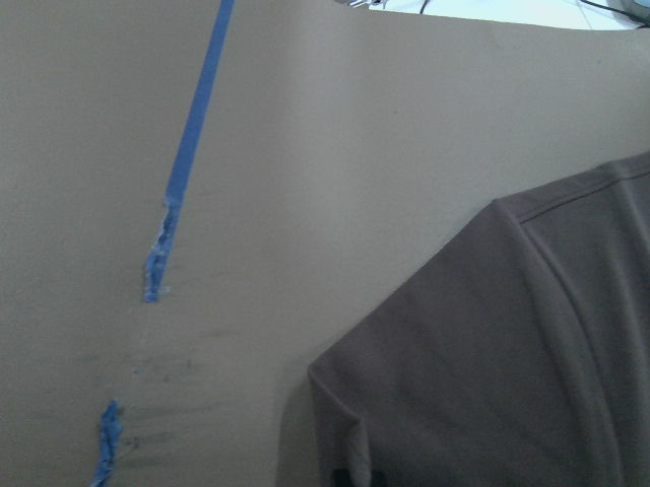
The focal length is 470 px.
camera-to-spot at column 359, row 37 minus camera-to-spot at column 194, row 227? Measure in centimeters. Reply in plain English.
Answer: Depth-wise, the spot at column 359, row 37 exceeds the spot at column 194, row 227 by 10 cm.
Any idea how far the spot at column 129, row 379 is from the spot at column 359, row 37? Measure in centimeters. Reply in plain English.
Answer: The actual distance between the spot at column 129, row 379 and the spot at column 359, row 37 is close to 27 cm.
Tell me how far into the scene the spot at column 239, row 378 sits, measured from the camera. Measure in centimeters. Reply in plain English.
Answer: The depth of the spot at column 239, row 378 is 20 cm.
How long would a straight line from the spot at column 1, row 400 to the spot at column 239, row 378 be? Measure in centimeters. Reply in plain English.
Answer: A straight line from the spot at column 1, row 400 to the spot at column 239, row 378 would be 9 cm long.
